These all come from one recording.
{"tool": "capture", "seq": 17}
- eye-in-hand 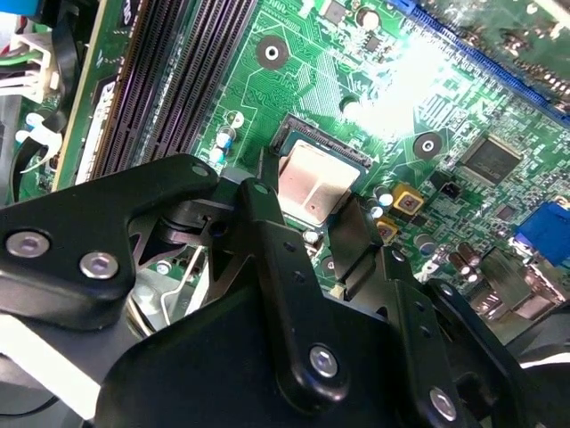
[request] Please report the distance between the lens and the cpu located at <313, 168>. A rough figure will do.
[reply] About 14 cm
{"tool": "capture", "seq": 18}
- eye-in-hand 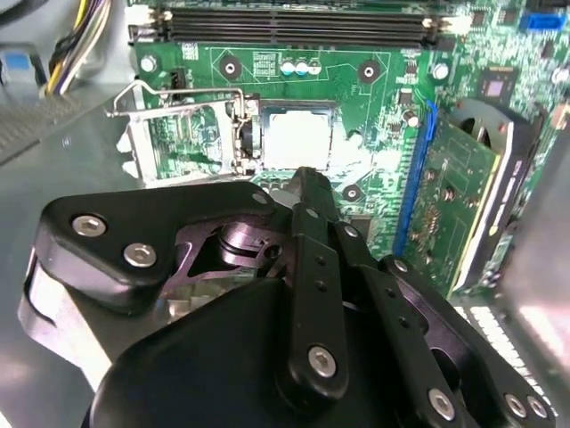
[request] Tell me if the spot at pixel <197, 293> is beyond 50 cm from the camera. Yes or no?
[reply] No
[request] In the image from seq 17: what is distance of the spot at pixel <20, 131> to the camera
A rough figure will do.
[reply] About 14 cm
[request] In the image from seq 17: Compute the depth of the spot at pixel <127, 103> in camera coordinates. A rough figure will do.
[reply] About 13 cm
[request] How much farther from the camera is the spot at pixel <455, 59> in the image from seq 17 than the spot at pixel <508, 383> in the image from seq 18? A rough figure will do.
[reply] 5 cm
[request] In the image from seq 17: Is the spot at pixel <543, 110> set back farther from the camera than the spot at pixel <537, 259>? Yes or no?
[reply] No
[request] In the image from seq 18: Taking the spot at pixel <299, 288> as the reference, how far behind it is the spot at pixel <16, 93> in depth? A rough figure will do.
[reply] About 11 cm
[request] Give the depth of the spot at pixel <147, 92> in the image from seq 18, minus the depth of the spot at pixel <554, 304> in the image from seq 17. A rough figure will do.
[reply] 4 cm
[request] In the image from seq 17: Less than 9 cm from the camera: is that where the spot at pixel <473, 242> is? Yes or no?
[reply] No
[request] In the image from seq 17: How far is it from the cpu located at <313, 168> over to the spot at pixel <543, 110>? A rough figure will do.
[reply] About 9 cm
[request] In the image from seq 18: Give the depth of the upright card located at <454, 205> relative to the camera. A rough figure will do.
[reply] About 17 cm
